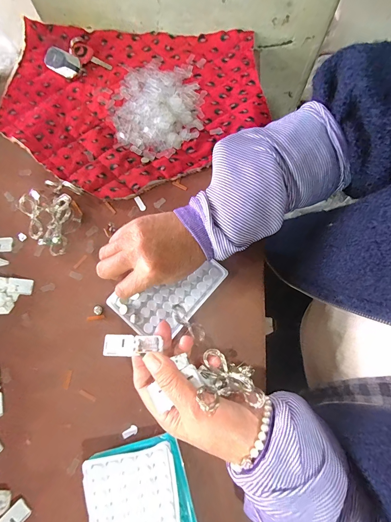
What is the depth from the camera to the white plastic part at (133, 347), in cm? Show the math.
Edges: (103, 345), (163, 346)
Physical size across the line of sight ≈ 5.8 cm
Apparent size = √((163 − 103)² + (346 − 345)²) = 60 px
Focal length ≈ 270 px
Depth = focal length × physical size / apparent size = 270 × 5.8 / 60 = 26.1 cm
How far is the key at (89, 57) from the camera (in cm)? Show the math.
Edges: (76, 41), (109, 70)
Physical size across the line of sight ≈ 7.1 cm
Apparent size = √((109 − 76)² + (70 − 41)²) = 44 px
Depth = focal length × physical size / apparent size = 270 × 7.1 / 44 = 43.6 cm
